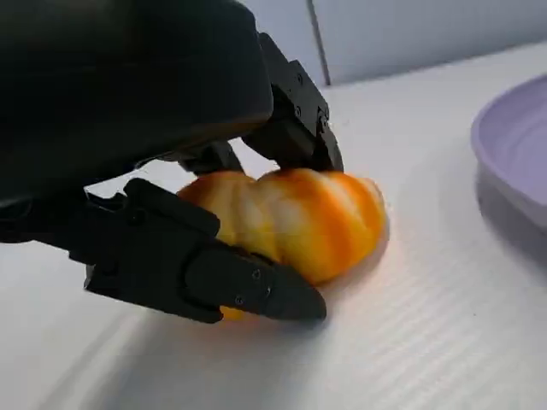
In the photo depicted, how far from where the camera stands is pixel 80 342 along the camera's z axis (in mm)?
170

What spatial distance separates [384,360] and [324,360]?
2.1cm

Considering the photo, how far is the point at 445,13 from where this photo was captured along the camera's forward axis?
0.366 m

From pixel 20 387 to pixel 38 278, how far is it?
0.110 meters

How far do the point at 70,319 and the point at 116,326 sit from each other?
0.038 metres

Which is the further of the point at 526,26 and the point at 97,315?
the point at 526,26

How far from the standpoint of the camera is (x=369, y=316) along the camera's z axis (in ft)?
0.423

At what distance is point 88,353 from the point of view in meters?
0.162

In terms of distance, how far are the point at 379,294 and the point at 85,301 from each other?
0.170 metres

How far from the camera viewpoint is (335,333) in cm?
12.7

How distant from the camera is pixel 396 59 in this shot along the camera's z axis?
0.414 m

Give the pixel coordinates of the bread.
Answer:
[299,219]

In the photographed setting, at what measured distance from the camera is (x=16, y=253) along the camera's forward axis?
0.293 metres

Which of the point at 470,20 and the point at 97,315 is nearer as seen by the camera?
the point at 97,315

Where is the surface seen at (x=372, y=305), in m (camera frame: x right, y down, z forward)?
(0.037, 0.040, 0.134)

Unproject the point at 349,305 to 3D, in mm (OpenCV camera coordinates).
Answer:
(29, 41, 137)

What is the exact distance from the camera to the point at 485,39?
371 mm

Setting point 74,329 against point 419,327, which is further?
point 74,329
